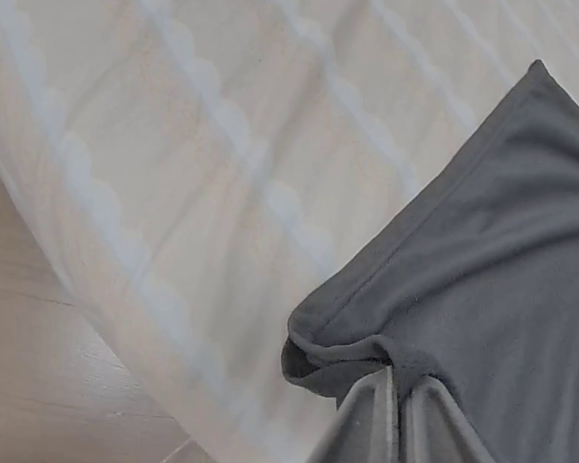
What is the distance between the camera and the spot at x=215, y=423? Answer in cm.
Approx. 18 centimeters
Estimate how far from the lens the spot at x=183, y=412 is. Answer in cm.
Approx. 19 centimeters
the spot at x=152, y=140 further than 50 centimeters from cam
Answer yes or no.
No
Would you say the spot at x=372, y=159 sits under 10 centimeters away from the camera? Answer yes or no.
No
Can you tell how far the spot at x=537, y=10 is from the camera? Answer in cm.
Approx. 32 centimeters
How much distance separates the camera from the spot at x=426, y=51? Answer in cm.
Approx. 25 centimeters
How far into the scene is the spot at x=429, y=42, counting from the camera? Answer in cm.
Approx. 26 centimeters
